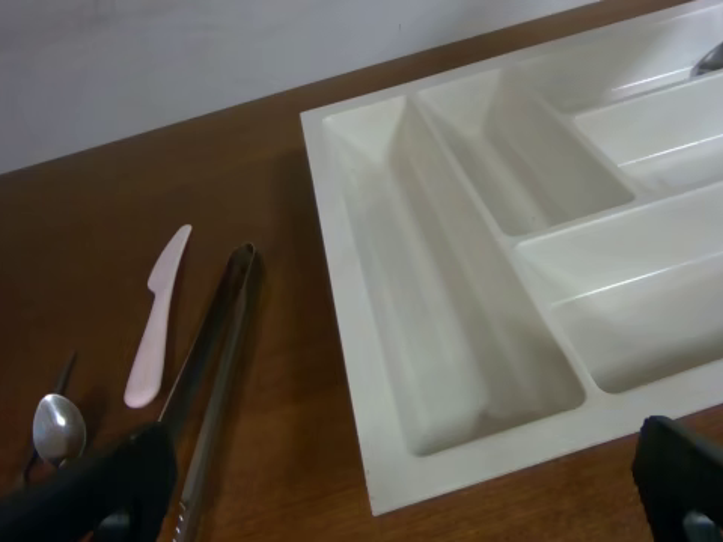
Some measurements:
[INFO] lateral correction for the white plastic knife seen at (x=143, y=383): left
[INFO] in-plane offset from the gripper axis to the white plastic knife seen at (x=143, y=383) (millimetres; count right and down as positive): [-159, 116]
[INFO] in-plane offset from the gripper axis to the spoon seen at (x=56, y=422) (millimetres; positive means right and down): [-189, 115]
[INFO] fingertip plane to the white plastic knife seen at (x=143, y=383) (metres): 0.162
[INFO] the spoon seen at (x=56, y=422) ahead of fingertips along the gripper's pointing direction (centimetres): 12.7
